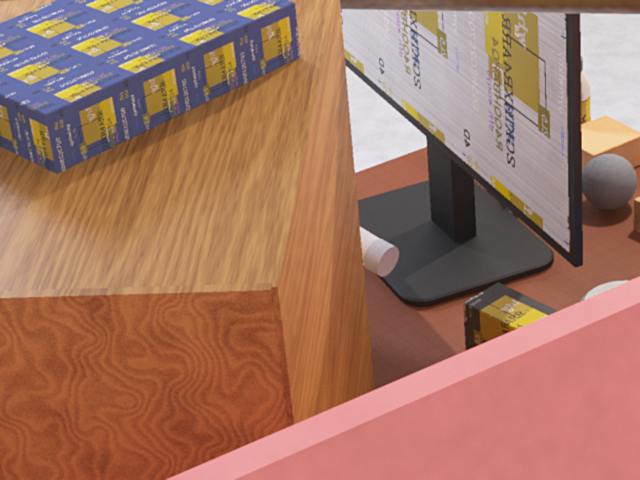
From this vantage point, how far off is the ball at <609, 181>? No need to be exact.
6 feet
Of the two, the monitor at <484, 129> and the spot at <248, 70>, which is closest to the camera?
The spot at <248, 70>
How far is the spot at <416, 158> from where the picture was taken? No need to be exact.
6 feet
